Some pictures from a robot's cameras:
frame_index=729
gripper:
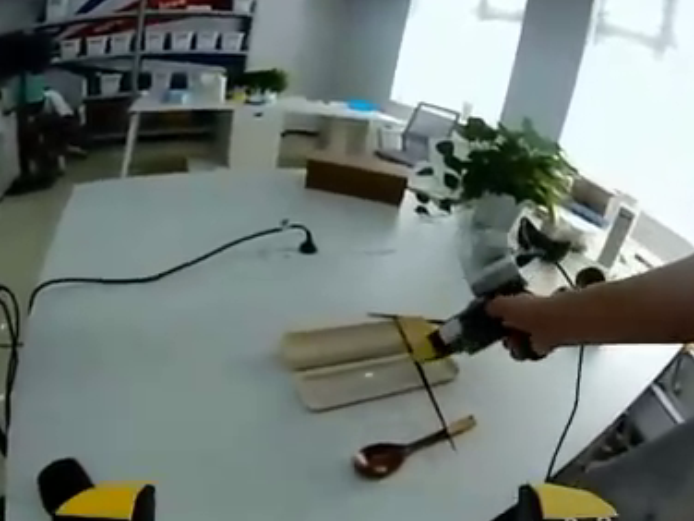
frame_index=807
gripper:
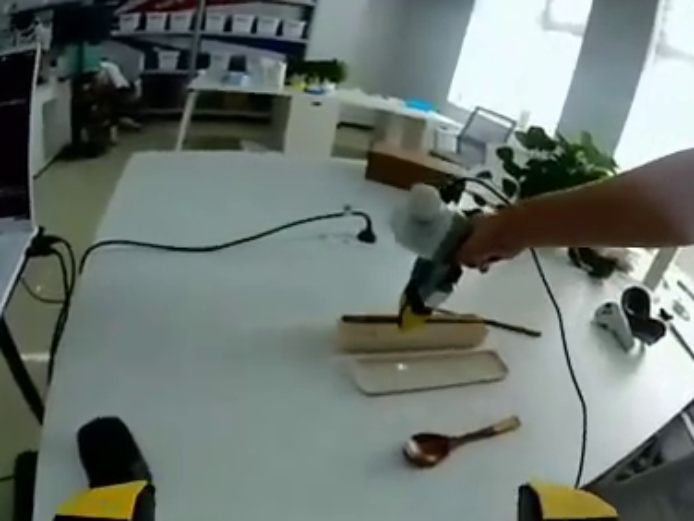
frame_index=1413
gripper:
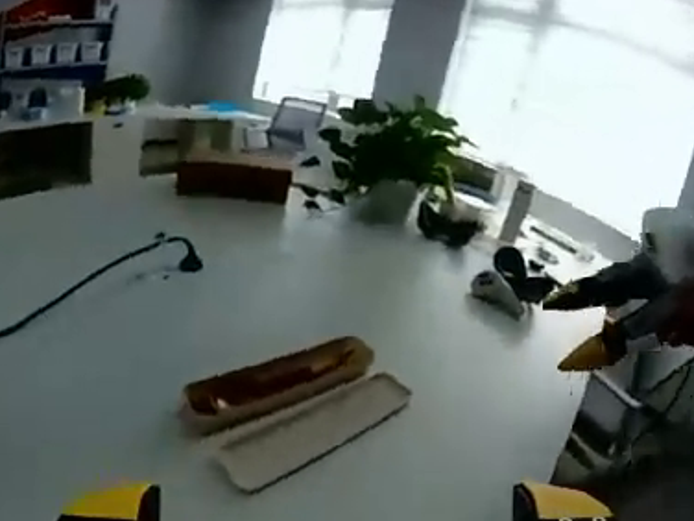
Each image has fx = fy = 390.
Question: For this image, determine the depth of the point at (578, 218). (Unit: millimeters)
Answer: 2106 mm.

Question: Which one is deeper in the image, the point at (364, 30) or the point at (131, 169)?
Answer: The point at (364, 30).

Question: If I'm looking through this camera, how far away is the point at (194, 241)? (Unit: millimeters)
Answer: 704 mm.

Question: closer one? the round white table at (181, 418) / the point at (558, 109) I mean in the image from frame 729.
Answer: The round white table at (181, 418).

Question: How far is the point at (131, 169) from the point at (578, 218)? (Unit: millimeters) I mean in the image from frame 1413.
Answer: 3154 mm.

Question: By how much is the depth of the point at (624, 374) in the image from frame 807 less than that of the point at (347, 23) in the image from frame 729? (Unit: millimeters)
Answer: 4602 mm.

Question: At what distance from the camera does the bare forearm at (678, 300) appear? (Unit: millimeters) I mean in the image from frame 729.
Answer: 255 mm.

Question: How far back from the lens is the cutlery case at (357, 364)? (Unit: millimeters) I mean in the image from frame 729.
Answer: 516 mm.

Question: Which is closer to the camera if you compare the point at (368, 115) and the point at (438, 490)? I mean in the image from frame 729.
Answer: The point at (438, 490).

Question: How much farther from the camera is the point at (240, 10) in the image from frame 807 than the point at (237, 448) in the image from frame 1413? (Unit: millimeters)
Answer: 4323 mm.

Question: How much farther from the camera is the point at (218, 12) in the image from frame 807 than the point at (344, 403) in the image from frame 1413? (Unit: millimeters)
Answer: 4170 mm.

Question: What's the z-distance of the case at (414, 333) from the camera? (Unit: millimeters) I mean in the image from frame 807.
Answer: 528 mm.

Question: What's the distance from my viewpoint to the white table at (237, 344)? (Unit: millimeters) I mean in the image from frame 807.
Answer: 473 mm.

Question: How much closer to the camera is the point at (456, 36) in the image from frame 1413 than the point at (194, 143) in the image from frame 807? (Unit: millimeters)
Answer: 1383 mm.

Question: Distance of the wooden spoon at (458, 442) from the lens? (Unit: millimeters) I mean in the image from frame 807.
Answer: 395 mm.

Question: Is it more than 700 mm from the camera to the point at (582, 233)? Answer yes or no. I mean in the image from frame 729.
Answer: Yes.

